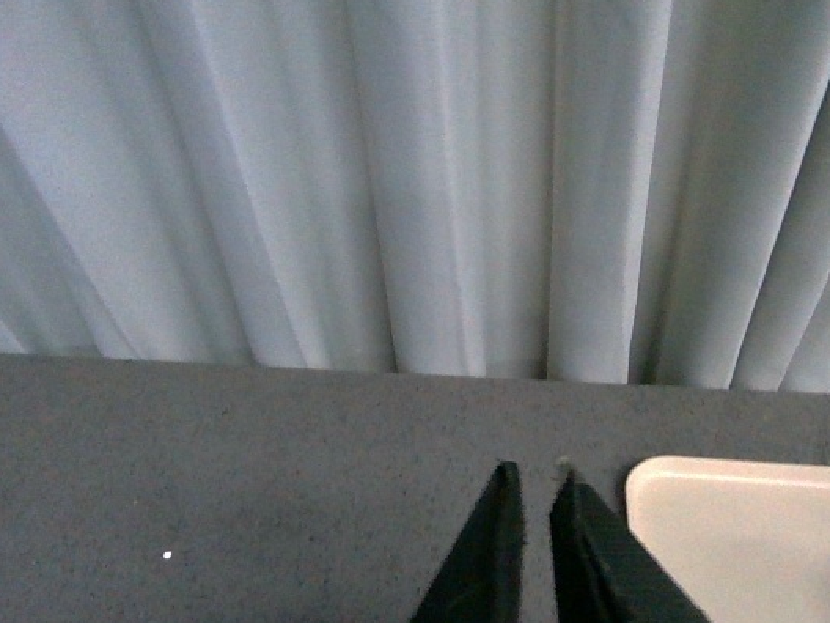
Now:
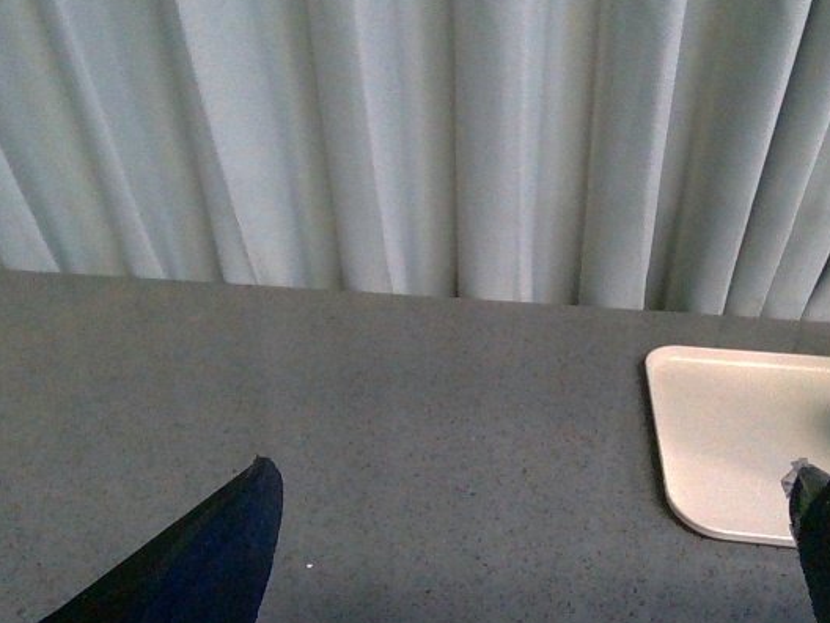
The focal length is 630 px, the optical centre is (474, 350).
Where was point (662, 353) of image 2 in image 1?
[649, 468]
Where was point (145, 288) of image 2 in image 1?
[3, 368]
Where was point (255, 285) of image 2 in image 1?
[137, 361]
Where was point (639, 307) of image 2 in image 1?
[623, 379]
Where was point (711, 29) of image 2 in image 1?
[709, 17]
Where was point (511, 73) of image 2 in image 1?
[427, 90]
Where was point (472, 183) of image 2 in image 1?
[392, 235]
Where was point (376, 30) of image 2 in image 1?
[237, 36]
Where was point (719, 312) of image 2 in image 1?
[725, 385]
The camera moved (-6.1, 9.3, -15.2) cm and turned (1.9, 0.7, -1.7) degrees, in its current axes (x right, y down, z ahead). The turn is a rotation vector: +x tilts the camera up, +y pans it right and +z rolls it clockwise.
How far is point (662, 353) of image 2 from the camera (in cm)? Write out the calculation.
In image 1: (649, 468)
Lens distortion: small
Without the rotation = (649, 468) rotated by (-1.9, -0.7, 1.7) degrees = (638, 494)
Parallax in y = 494 − 353 = 141 px
Pixels from centre = 494 − 350 = 144 px
Depth = (focal length × move down − pixels from centre × move ahead) ÷ parallax = (630 × 9.3 − 144 × (-15.2)) ÷ 141 = (5859 − (-2188.8)) ÷ 141 = 8047.8 ÷ 141 = 57.1 cm
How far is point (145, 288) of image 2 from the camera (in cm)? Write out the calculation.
In image 1: (3, 368)
Lens distortion: small
Without the rotation = (3, 368) rotated by (-1.9, -0.7, 1.7) degrees = (-10, 375)
Parallax in x = -10 − 145 = -155 px
Pixels from centre = -10 − 474 = -484 px
Depth = (focal length × move right − pixels from centre × move ahead) ÷ parallax = (630 × (-6.1) − (-484) × (-15.2)) ÷ (-155) = (-3843 − 7356.8) ÷ (-155) = -11199.8 ÷ (-155) = 72.3 cm
